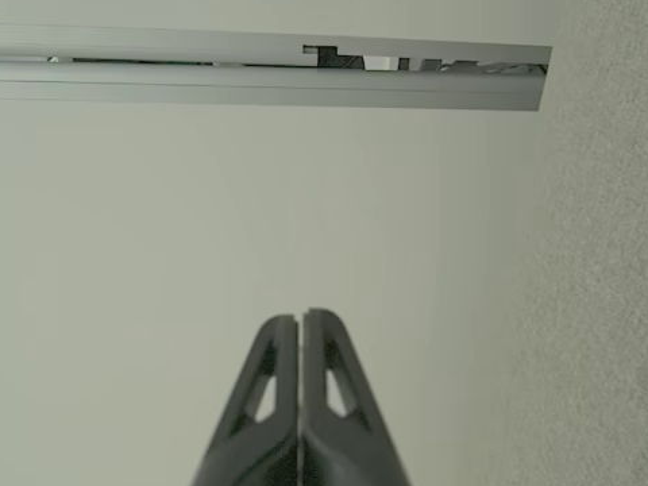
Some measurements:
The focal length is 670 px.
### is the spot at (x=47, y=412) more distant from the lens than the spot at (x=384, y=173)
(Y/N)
Y

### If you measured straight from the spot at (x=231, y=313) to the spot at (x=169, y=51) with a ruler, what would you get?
30.1 centimeters

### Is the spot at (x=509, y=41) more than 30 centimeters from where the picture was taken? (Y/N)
Y

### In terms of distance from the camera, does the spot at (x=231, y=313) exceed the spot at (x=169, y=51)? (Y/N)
Y

